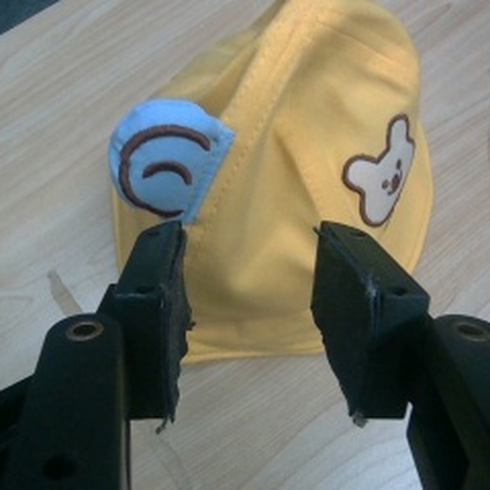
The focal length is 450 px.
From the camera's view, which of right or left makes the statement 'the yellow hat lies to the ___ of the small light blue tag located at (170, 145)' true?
Right.
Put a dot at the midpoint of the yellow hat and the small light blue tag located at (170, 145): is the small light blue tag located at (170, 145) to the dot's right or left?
Left.
